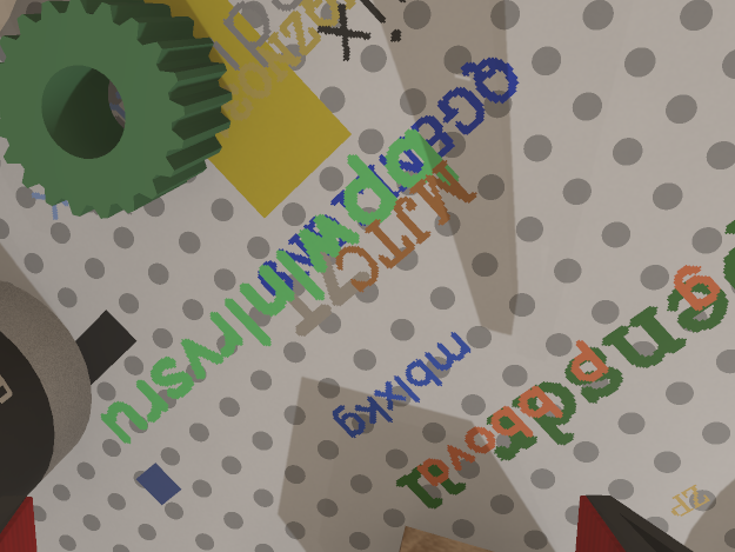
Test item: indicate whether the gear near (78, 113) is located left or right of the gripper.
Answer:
left
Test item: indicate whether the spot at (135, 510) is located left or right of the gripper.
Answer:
left
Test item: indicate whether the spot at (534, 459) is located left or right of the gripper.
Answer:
right
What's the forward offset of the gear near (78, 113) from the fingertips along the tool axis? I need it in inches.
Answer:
approximately 1.1 inches
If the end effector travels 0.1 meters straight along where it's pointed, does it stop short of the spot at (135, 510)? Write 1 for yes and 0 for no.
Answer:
0
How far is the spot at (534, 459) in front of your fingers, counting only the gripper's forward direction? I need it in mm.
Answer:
approximately 26 millimeters
